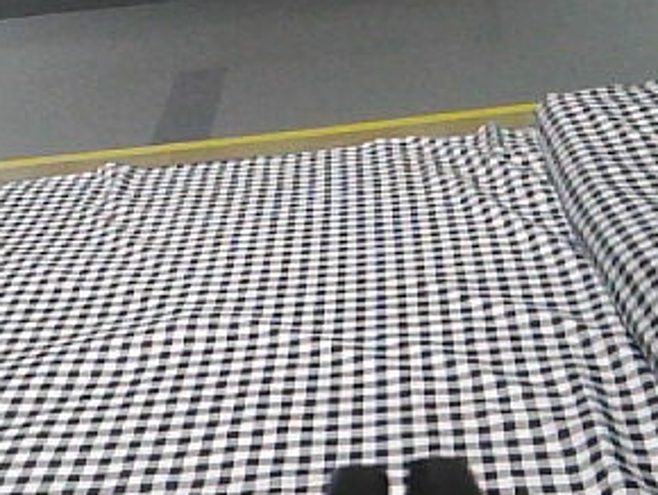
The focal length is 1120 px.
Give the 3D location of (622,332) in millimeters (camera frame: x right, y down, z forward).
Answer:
(264, 77, 996)

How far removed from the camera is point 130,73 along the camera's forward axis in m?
3.83

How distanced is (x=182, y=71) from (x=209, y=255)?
8.529 feet

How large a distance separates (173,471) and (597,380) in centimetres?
36.2

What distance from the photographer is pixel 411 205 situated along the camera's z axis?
52.00 inches

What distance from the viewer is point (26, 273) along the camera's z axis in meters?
1.31

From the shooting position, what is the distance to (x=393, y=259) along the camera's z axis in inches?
47.36

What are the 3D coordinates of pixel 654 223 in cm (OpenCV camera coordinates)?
(30.9, -2.2, 105.2)

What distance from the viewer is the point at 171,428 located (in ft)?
3.20

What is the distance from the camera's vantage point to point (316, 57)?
12.215 feet

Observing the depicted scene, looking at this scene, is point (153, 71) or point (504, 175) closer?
point (504, 175)

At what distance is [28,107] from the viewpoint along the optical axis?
3.64 meters

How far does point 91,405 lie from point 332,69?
2.68 metres

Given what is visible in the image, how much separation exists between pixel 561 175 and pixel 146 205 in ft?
1.72

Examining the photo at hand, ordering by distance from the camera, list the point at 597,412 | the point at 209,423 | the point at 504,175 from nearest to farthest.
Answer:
the point at 597,412 < the point at 209,423 < the point at 504,175

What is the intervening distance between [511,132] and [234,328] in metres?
0.55

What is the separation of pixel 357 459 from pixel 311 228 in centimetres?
45.5

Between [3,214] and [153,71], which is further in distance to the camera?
[153,71]

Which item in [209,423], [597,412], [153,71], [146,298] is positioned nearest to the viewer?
[597,412]

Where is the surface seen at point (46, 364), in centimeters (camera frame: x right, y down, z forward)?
(-27.2, 11.4, 110.9)

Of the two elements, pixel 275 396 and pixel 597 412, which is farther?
pixel 275 396

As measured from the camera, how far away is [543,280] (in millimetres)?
1113

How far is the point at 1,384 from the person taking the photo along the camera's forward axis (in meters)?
1.08
